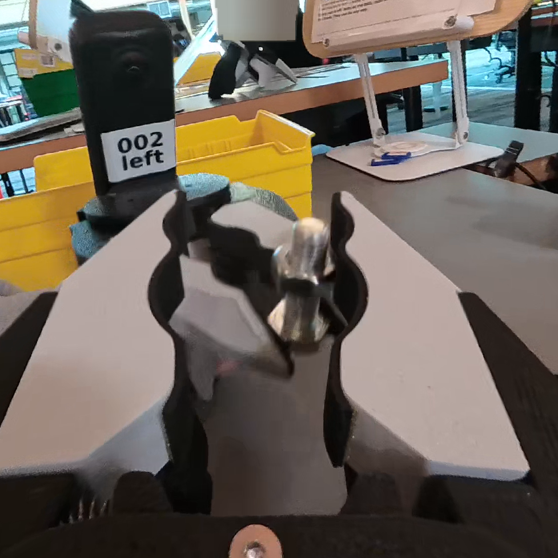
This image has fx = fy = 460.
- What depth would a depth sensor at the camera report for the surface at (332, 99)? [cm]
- 71.5 cm.
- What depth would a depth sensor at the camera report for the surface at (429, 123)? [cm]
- 354.9 cm.
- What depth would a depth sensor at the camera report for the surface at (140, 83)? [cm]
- 20.8 cm.
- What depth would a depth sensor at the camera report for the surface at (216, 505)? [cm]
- 20.7 cm.
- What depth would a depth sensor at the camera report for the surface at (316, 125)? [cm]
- 77.0 cm.
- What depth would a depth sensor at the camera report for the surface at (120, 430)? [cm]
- 6.8 cm.
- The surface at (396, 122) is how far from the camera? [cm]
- I'd say 351.1 cm.
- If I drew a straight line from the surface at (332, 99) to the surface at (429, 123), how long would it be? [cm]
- approx 317.9 cm
